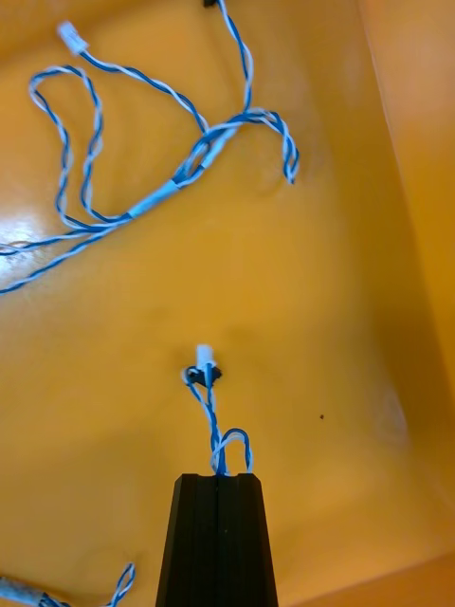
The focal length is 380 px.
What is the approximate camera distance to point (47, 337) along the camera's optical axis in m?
0.146

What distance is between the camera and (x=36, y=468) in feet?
0.525

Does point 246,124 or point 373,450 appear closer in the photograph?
point 246,124

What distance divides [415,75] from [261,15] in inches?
2.16

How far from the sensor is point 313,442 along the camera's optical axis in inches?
6.43

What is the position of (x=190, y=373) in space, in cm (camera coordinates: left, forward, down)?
(1.2, 15.2, 2.8)

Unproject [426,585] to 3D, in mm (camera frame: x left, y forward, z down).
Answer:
(-98, 176, 134)

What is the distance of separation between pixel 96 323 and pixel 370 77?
0.439 ft

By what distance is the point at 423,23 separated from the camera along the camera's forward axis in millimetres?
116

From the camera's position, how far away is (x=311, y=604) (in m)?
0.185

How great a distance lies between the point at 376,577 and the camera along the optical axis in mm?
184

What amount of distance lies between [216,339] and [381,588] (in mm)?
152

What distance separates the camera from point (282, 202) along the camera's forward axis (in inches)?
5.42

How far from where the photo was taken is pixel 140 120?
0.129m

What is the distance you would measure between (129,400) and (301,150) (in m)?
0.118

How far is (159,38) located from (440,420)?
0.188 meters

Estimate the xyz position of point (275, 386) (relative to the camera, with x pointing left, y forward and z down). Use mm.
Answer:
(-23, 156, 35)

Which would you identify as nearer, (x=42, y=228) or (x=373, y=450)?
(x=42, y=228)

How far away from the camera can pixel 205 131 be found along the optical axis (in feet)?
0.424

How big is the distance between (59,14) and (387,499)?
232 millimetres
